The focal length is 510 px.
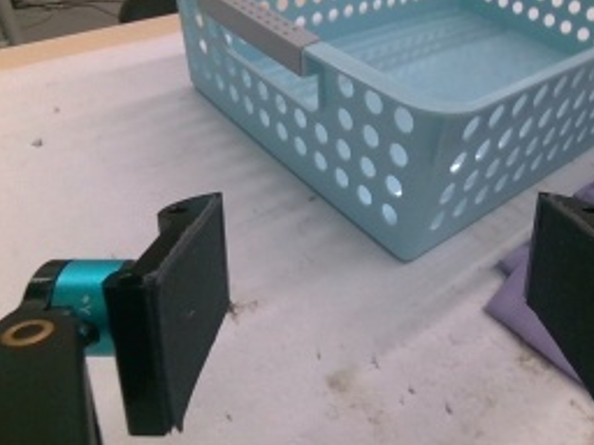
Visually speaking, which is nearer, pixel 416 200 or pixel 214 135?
pixel 416 200

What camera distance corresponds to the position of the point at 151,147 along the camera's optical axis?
27.7 cm

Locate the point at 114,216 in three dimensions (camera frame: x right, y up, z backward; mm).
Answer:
(-83, 3, -238)

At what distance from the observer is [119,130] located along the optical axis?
0.29 meters

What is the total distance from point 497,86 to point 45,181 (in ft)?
0.93

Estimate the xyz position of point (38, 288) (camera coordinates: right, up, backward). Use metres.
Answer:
(-0.040, -0.010, -0.081)

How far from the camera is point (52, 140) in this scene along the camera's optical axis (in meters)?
0.28

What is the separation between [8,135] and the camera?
28.1 centimetres

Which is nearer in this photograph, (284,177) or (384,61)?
(284,177)

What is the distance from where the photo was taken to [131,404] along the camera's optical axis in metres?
0.08

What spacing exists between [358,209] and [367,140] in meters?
0.04

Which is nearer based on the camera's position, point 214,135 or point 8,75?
point 214,135

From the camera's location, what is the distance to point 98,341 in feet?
0.26

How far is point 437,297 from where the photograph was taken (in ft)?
0.68

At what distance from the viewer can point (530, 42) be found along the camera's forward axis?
390 mm

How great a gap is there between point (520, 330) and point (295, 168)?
13.0 centimetres

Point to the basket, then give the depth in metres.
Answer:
[353, 154], 0.211 metres

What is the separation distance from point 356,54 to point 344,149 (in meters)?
0.18
